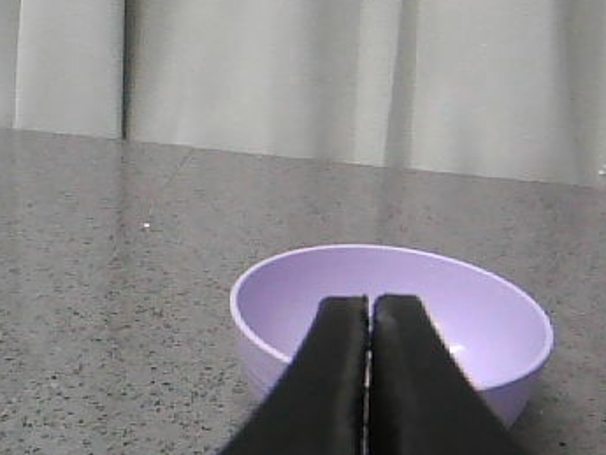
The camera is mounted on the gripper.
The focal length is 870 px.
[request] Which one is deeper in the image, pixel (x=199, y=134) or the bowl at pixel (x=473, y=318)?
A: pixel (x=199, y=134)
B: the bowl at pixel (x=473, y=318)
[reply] A
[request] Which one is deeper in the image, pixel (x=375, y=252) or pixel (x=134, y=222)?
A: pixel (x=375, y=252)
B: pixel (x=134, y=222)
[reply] B
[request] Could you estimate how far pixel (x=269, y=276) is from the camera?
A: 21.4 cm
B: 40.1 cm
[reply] B
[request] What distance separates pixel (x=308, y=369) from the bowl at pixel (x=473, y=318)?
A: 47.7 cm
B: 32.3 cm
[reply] B
